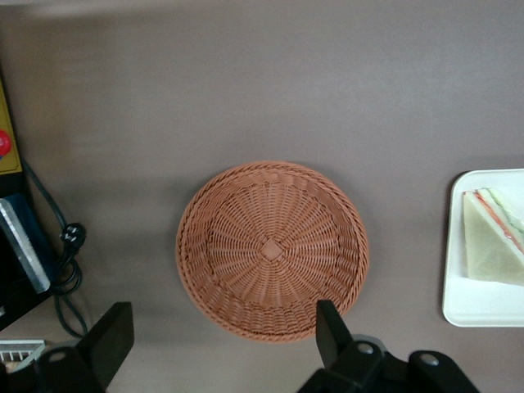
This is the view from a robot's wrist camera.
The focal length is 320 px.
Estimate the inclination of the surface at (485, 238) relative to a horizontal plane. 74°
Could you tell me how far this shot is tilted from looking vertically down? 13°
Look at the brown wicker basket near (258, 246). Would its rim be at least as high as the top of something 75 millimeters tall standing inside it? no
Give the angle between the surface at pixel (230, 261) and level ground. 2°
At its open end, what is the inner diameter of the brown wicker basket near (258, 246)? 273 millimeters
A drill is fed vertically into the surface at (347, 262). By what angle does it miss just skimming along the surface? 36°
